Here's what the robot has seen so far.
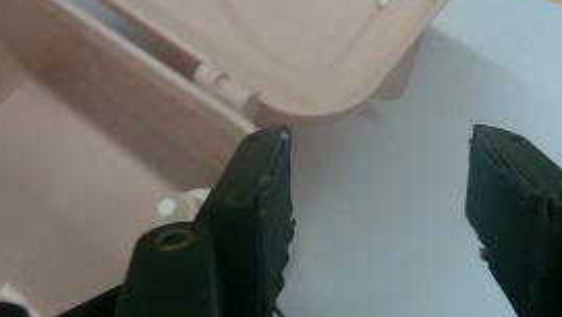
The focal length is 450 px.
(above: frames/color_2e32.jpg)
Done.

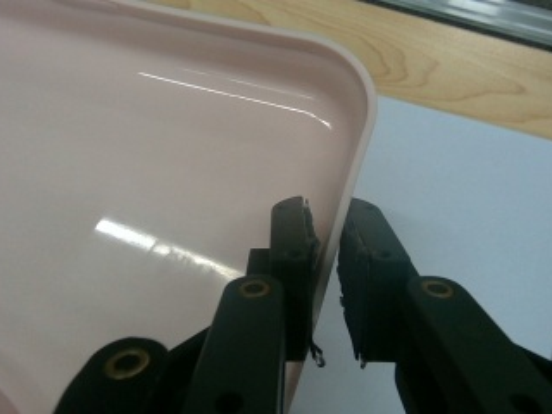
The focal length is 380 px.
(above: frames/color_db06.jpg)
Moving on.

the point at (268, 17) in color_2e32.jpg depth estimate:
19 cm
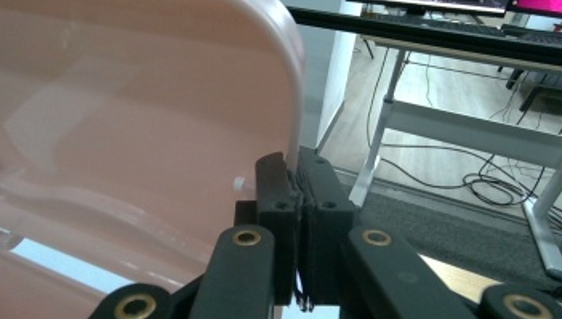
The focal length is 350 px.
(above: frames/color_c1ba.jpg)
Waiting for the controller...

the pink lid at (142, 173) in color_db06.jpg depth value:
18 cm
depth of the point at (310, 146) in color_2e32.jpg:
27 cm
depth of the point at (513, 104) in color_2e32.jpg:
26 cm
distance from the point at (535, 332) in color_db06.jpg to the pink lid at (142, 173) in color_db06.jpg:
21 cm
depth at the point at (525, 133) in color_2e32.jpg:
25 cm
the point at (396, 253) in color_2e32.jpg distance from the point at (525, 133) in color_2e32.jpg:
11 cm
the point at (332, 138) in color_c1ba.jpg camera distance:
206 cm
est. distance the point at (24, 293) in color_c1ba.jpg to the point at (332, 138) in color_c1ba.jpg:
191 cm
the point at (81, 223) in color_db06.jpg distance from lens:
18 cm
